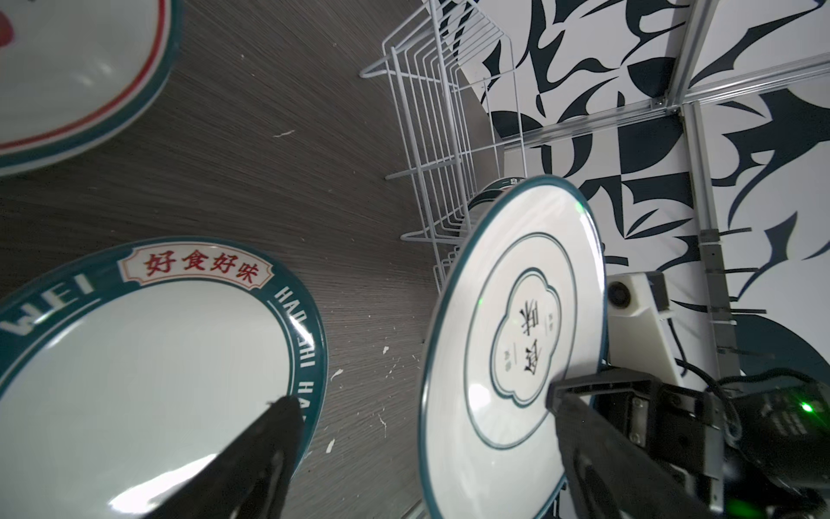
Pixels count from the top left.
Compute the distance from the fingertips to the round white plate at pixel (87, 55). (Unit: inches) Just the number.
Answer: 7.7
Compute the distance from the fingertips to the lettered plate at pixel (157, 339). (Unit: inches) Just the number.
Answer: 5.9
